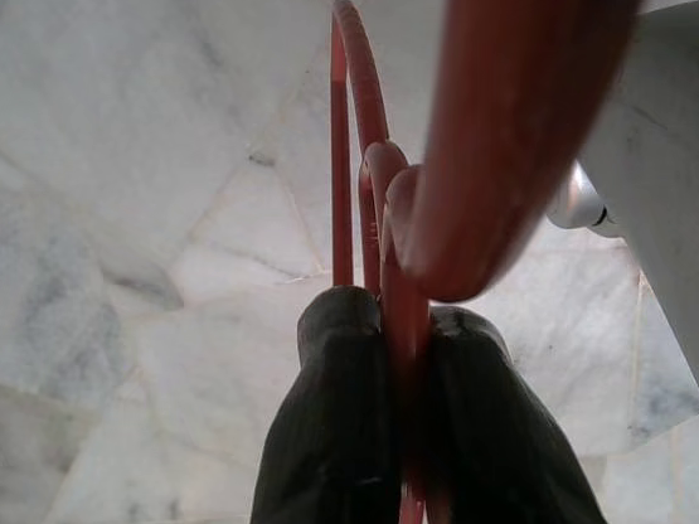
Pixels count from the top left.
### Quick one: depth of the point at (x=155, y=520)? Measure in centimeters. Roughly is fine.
From the lens, the point at (x=155, y=520) is about 91 centimeters away.

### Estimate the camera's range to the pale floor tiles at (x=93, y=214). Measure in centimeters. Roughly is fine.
The pale floor tiles at (x=93, y=214) sits 67 centimeters from the camera.

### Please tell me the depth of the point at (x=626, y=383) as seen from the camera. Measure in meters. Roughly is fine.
The range from the camera to the point at (x=626, y=383) is 0.71 meters.

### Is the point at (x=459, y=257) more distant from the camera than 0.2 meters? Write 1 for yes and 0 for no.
0

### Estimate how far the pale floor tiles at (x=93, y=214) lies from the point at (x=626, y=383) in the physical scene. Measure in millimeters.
Going straight from the point at (x=626, y=383) to the pale floor tiles at (x=93, y=214) covers 764 millimeters.

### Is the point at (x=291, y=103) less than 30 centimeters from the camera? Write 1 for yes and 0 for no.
0

